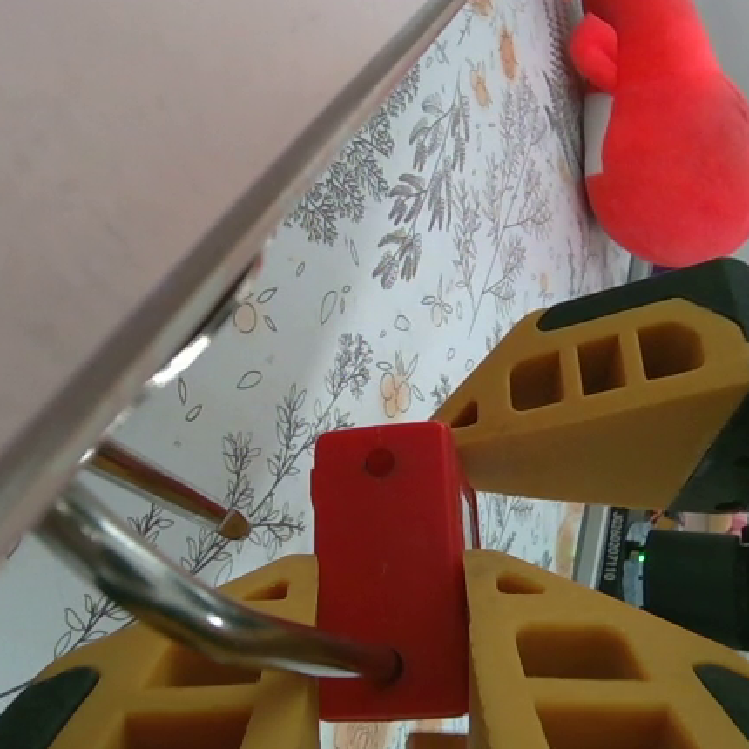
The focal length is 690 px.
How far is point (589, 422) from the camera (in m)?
0.120
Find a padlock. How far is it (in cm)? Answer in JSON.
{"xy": [385, 580], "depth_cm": 8.9}
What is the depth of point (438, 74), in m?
0.251
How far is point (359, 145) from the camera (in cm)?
20.2
